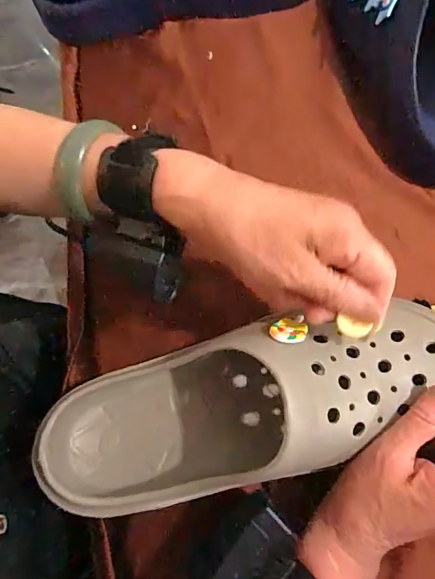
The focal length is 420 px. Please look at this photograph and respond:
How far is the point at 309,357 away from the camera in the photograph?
0.250 metres

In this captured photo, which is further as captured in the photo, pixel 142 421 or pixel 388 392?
pixel 142 421

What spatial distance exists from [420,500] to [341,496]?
1.76 inches

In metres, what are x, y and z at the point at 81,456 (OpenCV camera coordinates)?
(-0.092, 0.114, 0.292)

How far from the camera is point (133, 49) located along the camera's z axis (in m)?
0.448

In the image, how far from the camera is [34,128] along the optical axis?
0.273 m

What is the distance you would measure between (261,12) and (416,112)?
194 mm

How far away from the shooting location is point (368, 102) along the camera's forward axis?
39.6 centimetres

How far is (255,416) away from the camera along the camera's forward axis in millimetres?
300

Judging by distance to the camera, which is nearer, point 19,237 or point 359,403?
point 359,403

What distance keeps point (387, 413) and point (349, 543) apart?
3.10 inches

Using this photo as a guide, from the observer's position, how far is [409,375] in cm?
26.5

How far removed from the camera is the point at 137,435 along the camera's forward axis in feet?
0.984

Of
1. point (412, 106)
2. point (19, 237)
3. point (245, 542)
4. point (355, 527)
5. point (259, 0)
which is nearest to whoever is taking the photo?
point (355, 527)

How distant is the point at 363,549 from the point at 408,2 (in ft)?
1.354

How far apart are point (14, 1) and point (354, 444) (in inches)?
58.93

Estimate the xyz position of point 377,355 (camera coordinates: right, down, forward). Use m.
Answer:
(0.104, 0.043, 0.268)

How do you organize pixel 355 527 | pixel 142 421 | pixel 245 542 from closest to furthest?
pixel 355 527 < pixel 245 542 < pixel 142 421

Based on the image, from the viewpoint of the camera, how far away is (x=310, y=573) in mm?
246

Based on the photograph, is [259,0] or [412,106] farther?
[259,0]

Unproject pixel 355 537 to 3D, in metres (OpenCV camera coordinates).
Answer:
(0.081, 0.145, 0.239)

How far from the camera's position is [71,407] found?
0.300 metres

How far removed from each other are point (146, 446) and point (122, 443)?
17 millimetres
